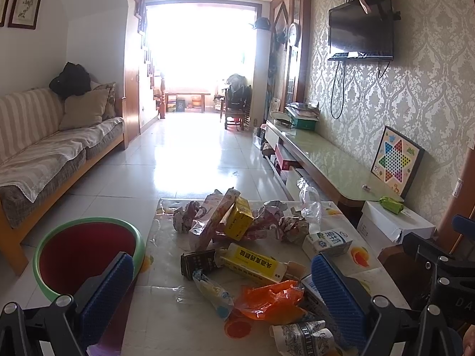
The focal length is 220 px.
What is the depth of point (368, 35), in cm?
85.0
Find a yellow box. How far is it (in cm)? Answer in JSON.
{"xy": [239, 218], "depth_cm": 42.0}
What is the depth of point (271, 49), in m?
2.767
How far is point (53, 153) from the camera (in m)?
1.051
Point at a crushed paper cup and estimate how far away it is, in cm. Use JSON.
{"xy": [301, 343], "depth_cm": 23.5}
